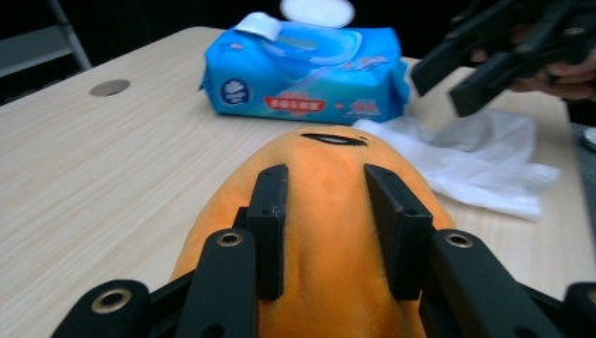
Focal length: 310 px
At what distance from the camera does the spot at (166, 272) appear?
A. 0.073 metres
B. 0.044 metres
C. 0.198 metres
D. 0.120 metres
C.
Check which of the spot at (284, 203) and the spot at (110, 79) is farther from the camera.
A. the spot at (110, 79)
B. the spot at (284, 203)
A.
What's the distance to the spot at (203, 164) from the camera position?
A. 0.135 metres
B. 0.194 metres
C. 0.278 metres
C.
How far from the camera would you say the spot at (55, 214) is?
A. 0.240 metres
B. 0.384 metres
A.
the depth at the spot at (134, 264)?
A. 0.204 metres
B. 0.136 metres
A.
